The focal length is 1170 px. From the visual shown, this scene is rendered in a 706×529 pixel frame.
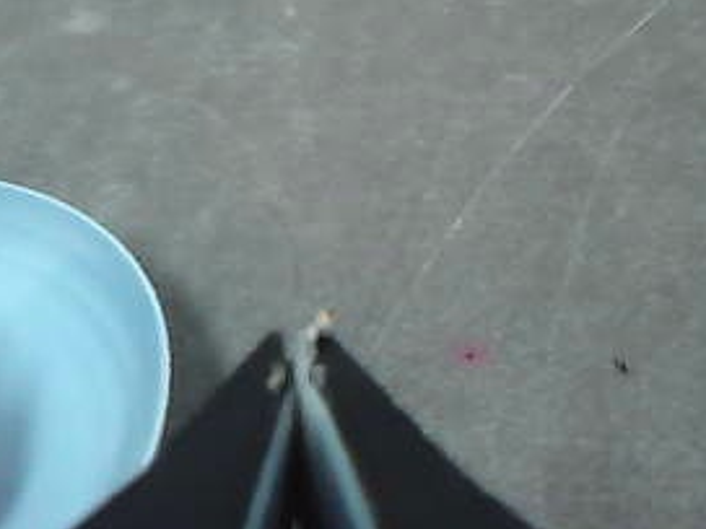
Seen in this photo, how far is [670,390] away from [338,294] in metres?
0.090

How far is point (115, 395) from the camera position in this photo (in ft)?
0.956

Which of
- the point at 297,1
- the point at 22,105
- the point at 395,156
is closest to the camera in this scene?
the point at 395,156

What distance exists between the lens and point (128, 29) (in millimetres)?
452

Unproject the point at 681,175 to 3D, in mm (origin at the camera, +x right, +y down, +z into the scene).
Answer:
(98, -27, 355)

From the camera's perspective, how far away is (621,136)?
37.3 cm

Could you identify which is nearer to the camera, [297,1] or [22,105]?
[22,105]

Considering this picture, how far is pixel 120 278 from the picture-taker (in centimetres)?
30.3

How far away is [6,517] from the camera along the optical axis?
10.68 inches

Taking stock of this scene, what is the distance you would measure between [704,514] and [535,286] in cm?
8.0

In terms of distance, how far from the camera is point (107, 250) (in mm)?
310

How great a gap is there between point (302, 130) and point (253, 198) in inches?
1.50

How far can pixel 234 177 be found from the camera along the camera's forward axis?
371 mm

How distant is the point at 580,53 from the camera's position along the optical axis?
0.413 metres

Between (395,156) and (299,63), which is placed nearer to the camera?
(395,156)

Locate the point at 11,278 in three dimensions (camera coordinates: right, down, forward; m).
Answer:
(-0.096, 0.004, 0.327)

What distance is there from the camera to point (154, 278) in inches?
13.21

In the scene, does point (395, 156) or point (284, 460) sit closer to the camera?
point (284, 460)

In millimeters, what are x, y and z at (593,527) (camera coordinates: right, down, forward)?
(51, 56, 263)

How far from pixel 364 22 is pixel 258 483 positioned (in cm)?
36.6

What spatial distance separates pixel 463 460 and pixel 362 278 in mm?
69

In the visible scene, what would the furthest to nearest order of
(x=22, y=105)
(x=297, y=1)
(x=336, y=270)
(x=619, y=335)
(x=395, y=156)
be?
(x=297, y=1)
(x=22, y=105)
(x=395, y=156)
(x=336, y=270)
(x=619, y=335)
